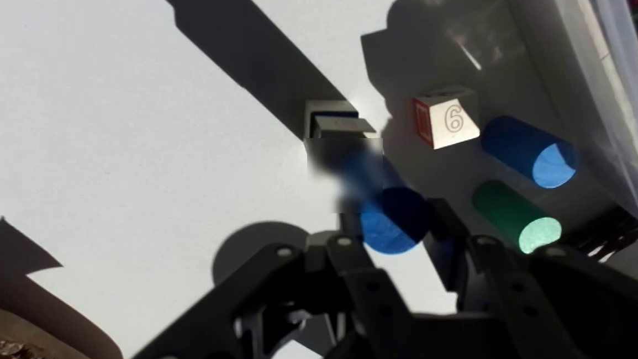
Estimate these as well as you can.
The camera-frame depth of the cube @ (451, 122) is 25.0cm.
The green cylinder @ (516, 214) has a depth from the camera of 26.4cm.
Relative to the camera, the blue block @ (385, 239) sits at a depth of 16.0cm.
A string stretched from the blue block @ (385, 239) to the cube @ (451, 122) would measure 12.1cm.
